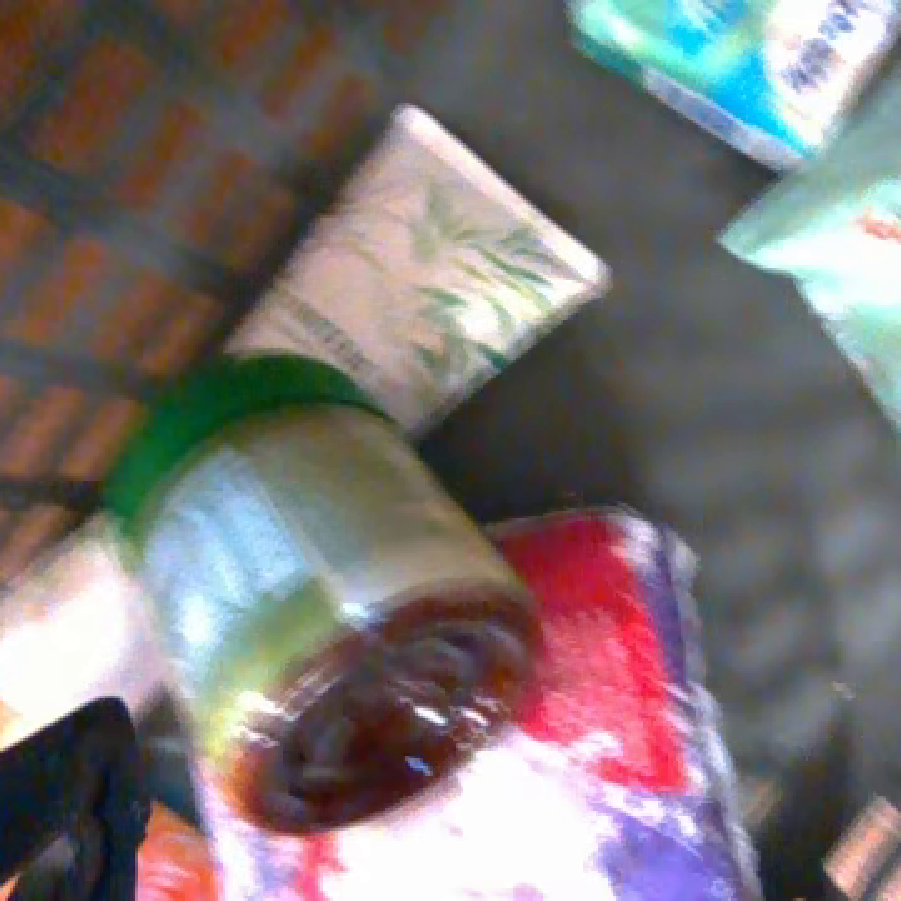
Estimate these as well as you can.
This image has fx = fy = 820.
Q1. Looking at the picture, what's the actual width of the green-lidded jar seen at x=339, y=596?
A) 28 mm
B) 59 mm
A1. B)

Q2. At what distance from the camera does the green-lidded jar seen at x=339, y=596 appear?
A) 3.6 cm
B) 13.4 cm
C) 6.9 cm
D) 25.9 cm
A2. B)

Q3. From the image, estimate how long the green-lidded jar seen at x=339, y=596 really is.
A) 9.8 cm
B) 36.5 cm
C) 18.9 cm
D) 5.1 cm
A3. A)

